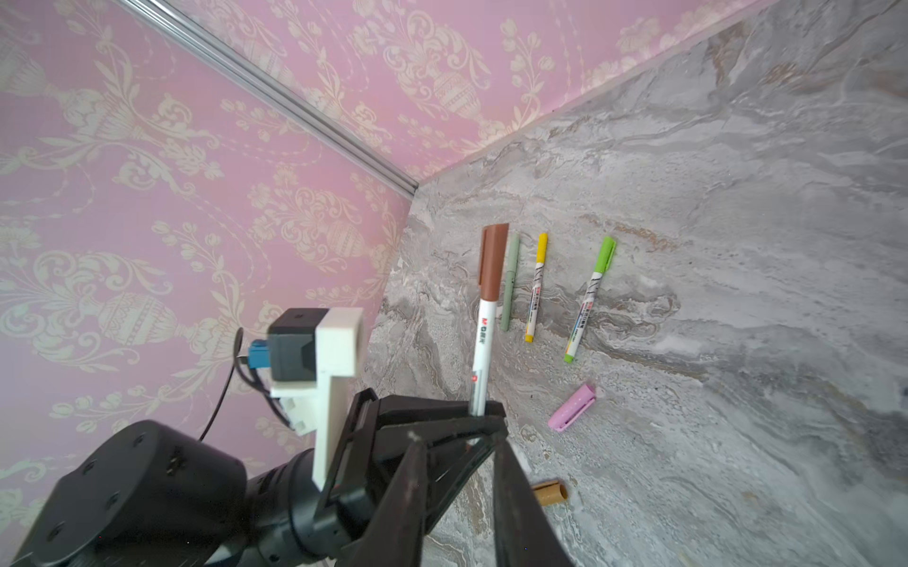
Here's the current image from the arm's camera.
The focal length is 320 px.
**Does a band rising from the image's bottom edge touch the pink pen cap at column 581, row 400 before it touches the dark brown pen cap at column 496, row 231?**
yes

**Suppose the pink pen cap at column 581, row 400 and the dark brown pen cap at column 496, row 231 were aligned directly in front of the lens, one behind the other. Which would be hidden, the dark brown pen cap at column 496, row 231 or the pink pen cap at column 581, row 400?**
the pink pen cap

